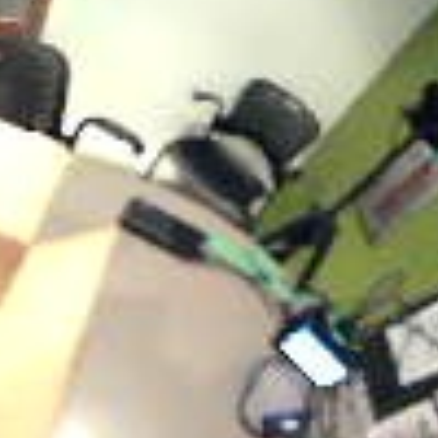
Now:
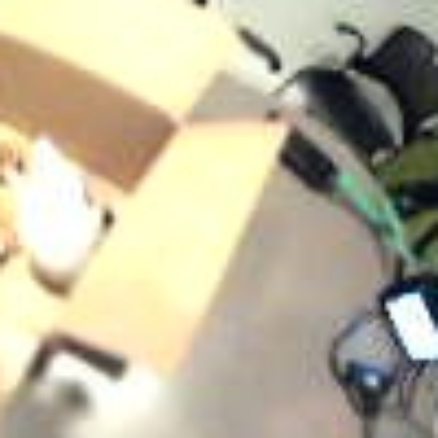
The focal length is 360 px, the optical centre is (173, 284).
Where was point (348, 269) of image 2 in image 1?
[237, 326]
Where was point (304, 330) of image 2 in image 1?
[214, 400]
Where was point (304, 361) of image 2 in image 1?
[225, 428]
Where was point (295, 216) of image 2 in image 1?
[176, 291]
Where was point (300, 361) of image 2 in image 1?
[221, 429]
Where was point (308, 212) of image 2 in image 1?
[188, 283]
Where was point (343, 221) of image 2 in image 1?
[223, 281]
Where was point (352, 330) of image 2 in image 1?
[253, 386]
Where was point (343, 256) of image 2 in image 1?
[230, 315]
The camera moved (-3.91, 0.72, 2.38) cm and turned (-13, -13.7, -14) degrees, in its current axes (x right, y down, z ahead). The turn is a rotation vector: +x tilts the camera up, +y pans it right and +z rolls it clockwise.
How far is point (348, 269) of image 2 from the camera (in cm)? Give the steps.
In image 1: (237, 326)
Lens distortion: too large to triangulate
Depth by eye ≈ 54.7 cm
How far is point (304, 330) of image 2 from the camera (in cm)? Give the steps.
In image 1: (214, 400)
Lens distortion: too large to triangulate
Depth by eye ≈ 47.5 cm
